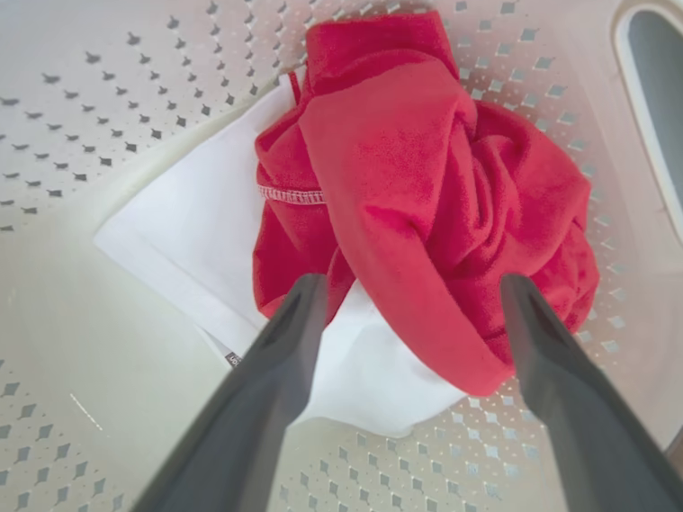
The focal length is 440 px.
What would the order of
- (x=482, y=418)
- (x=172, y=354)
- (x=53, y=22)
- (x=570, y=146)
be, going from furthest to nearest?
(x=172, y=354) → (x=482, y=418) → (x=570, y=146) → (x=53, y=22)

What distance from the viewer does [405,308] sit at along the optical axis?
12.9 cm

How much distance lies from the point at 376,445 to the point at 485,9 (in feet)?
0.689

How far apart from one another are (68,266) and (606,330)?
26.1 cm

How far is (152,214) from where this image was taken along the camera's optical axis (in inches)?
9.61

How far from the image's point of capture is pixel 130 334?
0.844 feet

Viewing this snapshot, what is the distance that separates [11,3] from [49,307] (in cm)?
17.5

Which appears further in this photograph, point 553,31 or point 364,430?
point 364,430

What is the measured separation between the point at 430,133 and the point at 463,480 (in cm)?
15.9

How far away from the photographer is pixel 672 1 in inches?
3.60

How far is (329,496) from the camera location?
22.7cm

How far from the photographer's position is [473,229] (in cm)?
13.2

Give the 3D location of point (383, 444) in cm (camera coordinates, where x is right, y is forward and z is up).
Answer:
(2.3, 23.4, -9.7)

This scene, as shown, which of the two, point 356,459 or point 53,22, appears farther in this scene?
point 356,459

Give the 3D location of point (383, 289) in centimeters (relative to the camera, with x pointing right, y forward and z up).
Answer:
(1.3, 13.0, -1.0)

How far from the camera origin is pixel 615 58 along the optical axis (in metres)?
0.123

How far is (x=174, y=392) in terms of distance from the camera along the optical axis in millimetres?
266

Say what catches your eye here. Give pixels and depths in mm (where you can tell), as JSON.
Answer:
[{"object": "white panel", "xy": [190, 220], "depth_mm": 248}, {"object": "basket", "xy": [27, 182]}, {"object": "clothing", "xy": [424, 182], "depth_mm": 131}]
